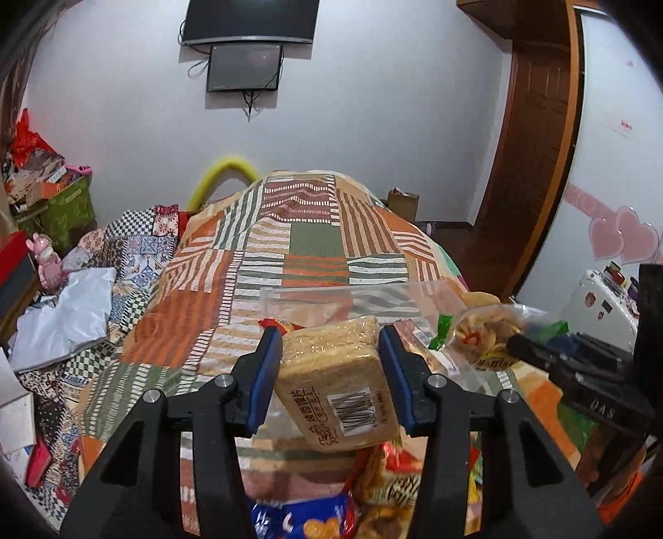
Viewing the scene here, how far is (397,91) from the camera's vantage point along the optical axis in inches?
53.41

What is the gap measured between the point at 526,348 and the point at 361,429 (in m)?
0.125

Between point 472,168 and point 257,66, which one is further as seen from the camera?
point 472,168

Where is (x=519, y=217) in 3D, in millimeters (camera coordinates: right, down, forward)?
(1522, -402, 1630)

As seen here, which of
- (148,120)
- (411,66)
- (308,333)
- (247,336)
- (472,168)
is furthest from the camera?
(472,168)

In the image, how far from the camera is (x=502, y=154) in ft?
5.607

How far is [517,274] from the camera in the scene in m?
1.192

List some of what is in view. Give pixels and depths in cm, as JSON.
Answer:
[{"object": "black-and-white checked cloth", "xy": [137, 231], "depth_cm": 72.6}]

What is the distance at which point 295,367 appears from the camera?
109 millimetres

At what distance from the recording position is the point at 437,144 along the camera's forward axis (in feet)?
5.512

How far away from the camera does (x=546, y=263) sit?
101.8 centimetres

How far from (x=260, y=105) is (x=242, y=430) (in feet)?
5.046

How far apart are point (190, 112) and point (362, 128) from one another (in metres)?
1.066

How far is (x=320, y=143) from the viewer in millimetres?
1445

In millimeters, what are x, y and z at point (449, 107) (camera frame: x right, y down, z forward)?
(891, -1218, 1507)

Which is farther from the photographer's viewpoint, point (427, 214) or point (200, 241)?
point (427, 214)

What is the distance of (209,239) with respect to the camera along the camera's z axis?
20.09 inches

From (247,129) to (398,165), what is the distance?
3.500 feet
